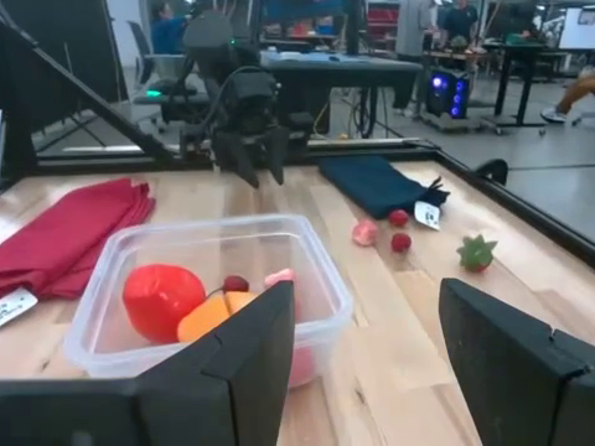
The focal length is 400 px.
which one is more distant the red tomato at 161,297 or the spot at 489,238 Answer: Between the red tomato at 161,297 and the spot at 489,238, the more distant from the lens is the spot at 489,238.
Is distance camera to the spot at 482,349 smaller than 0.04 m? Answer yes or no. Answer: no
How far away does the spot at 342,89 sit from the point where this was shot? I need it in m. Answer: Measured from the camera, the spot at 342,89 is 1.191 m away.
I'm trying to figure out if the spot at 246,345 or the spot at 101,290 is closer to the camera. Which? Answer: Checking the spot at 246,345 against the spot at 101,290, the one with less depth is the spot at 246,345.
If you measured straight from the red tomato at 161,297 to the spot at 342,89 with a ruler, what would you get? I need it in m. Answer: The Euclidean distance from the red tomato at 161,297 to the spot at 342,89 measures 1.023 m.
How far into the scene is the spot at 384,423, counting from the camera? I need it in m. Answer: The spot at 384,423 is at a depth of 0.257 m.
